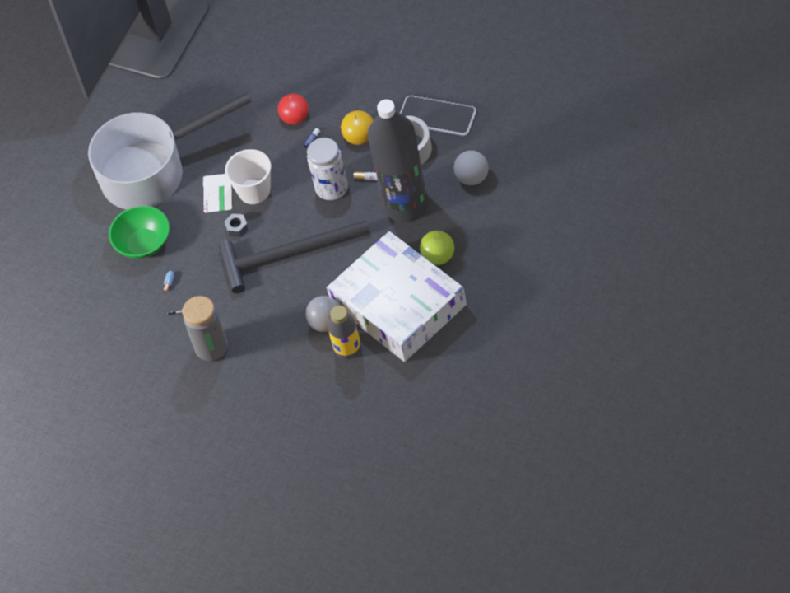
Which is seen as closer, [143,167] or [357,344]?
[357,344]

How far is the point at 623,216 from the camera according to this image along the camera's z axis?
4.780 metres

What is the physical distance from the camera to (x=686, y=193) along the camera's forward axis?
4791 millimetres

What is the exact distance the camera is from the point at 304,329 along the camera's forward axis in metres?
4.729

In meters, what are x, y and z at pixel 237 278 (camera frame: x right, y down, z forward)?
(-0.300, -0.034, 4.780)

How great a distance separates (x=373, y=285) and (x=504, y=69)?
594 millimetres

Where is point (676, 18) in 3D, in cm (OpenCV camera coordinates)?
(56.2, -55.6, 502.5)

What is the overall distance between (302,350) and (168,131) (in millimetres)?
550

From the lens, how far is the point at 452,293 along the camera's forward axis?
4661 mm

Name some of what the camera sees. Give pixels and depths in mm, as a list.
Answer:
- phone (440, 114): 4956 mm
- jar (327, 169): 4795 mm

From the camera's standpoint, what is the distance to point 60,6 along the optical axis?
4759 mm

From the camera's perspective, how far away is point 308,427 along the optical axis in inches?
181.57

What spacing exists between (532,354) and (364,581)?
0.545 meters

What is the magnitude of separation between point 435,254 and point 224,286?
415 mm

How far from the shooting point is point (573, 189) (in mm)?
4829

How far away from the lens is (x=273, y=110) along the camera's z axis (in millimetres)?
5024

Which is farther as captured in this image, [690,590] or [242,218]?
[242,218]
